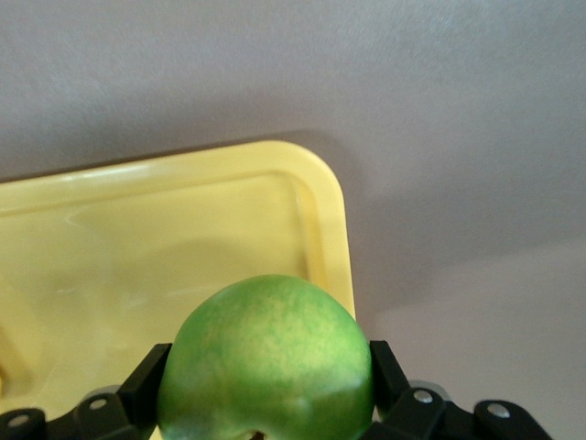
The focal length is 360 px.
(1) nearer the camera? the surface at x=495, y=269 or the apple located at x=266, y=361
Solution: the apple located at x=266, y=361
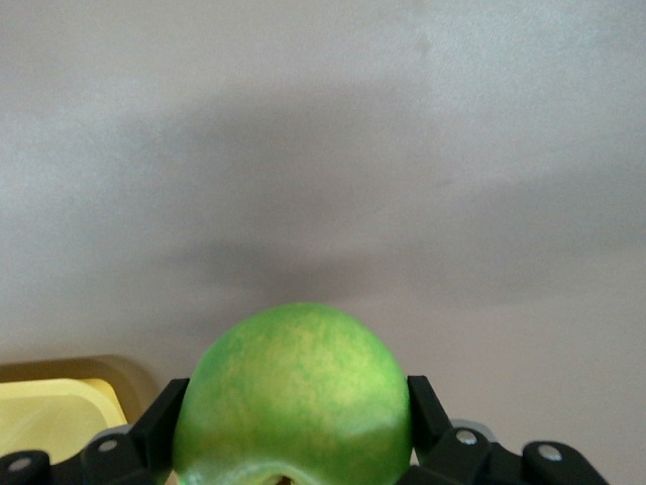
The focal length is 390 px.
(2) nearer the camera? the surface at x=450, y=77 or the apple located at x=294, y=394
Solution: the apple located at x=294, y=394
